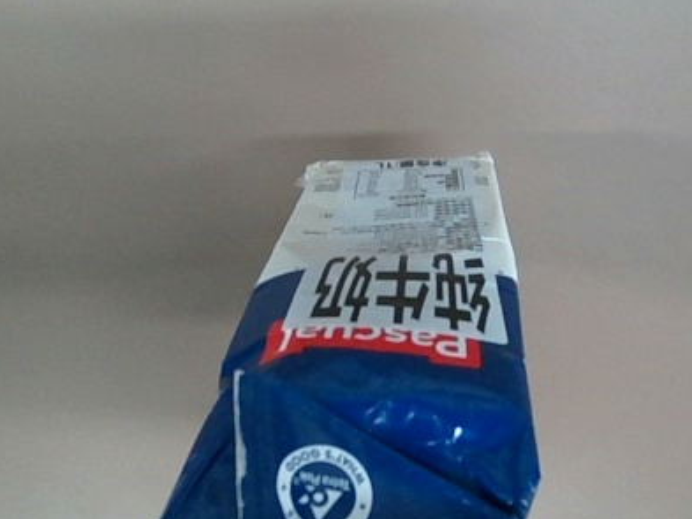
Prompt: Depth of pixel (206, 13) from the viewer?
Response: Estimated at 37.4 centimetres.

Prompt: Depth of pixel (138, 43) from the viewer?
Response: Estimated at 38.6 centimetres.

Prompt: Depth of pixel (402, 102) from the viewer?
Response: Estimated at 37.6 centimetres.

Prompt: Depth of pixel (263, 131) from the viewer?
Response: Estimated at 39.5 centimetres.

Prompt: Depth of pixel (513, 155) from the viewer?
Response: Estimated at 37.8 centimetres.

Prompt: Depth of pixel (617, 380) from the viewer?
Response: Estimated at 42.4 centimetres.

